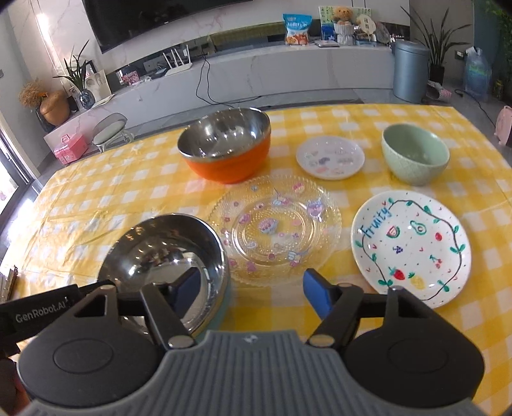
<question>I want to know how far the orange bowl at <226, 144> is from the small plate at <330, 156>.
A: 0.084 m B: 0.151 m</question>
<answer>B</answer>
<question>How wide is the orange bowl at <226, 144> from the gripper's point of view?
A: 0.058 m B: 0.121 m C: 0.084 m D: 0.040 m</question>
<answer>B</answer>
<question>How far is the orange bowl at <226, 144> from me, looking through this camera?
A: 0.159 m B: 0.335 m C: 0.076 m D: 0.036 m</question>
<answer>B</answer>
